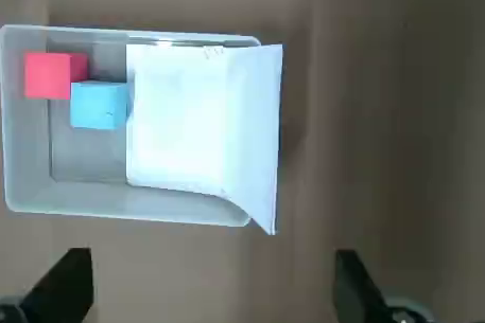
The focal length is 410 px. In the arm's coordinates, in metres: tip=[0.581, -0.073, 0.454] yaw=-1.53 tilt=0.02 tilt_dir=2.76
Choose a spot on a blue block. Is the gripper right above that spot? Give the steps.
Blue block: at (98, 101)
Going straight down, the gripper lands at: (239, 113)
Offset right in the image ~ -0.185 m
Offset up in the image ~ 0.024 m
Image right, in the arm's axes = (cos(yaw), sin(yaw)) = (cos(-1.53), sin(-1.53)) = (0.041, -0.999)
Image up, in the arm's axes = (-sin(yaw), cos(yaw)) = (0.999, 0.041)
Move = offset right * image right + offset up * image up = -0.185 * (0.041, -0.999) + 0.024 * (0.999, 0.041) = (0.016, 0.186) m
New position = tip + move = (0.581, -0.073) + (0.016, 0.186) = (0.597, 0.113) m
Distance to move = sqrt(0.016**2 + 0.186**2) = 0.187 m
Lined up (within 0.02 m)? 0.187 >= 0.02, so no
